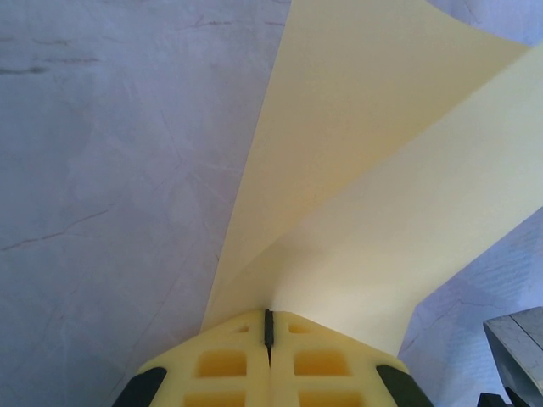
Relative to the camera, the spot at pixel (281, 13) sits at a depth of 7 cm.
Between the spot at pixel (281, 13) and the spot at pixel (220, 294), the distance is 7 cm.
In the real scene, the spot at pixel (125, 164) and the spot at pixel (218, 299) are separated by 4 cm, point to point.
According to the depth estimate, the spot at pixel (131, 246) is 7 cm from the camera.
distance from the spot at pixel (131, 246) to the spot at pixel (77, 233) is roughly 1 cm
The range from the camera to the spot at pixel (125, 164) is 6 cm.
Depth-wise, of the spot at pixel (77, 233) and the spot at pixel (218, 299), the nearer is the spot at pixel (77, 233).
